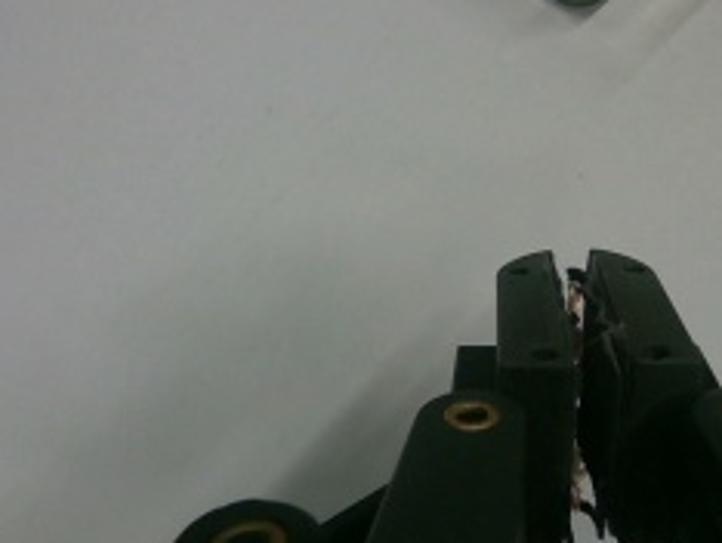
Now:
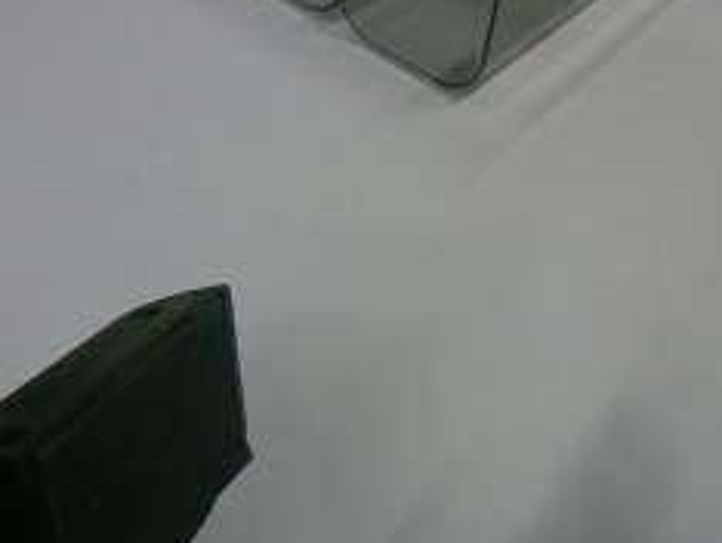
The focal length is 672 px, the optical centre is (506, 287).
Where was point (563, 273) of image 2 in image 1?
[704, 202]
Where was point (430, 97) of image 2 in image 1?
[552, 16]
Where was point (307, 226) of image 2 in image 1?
[447, 153]
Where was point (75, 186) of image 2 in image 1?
[217, 111]
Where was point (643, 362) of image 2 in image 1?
out of view
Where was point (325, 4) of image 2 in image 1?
out of view
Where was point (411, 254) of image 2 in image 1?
[553, 182]
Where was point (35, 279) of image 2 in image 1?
[194, 205]
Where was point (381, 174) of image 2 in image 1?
[513, 98]
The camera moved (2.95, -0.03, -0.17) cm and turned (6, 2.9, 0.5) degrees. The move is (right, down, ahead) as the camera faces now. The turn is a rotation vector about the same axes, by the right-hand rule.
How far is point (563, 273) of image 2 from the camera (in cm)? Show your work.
Same point in image 1: (704, 202)
Lens distortion: small
Corrected for the turn = (704, 202) rotated by (-6, -2.9, -0.5) degrees = (666, 272)
Parallax in x = 666 - 563 = 103 px
Pixels from centre = 666 - 506 = 160 px
Depth = (focal length × move right - pixels from centre × move ahead) / parallax = (672 × 2.95 - 160 × (-0.17)) / 103 = (1982.4 - (-27.2)) / 103 = 2009.6 / 103 = 19.5 cm
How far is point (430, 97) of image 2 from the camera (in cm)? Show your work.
Same point in image 1: (552, 16)
Lens distortion: small
Corrected for the turn = (552, 16) rotated by (-6, -2.9, -0.5) degrees = (515, 95)
Parallax in x = 515 - 430 = 85 px
Pixels from centre = 515 - 506 = 9 px
Depth = (focal length × move right - pixels from centre × move ahead) / parallax = (672 × 2.95 - 9 × (-0.17)) / 85 = (1982.4 - (-1.53)) / 85 = 1983.93 / 85 = 23.3 cm
